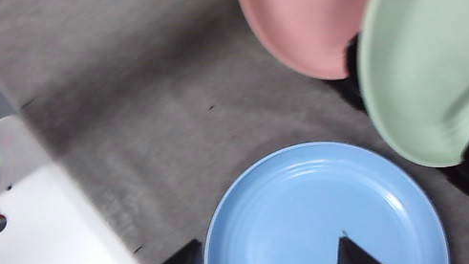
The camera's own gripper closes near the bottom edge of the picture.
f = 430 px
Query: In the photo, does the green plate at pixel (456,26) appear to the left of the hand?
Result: nope
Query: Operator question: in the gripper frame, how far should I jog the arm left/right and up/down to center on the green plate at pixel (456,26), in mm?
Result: right 160 millimetres, then up 37 millimetres
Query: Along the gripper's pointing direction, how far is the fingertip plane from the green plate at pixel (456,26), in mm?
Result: 276 millimetres
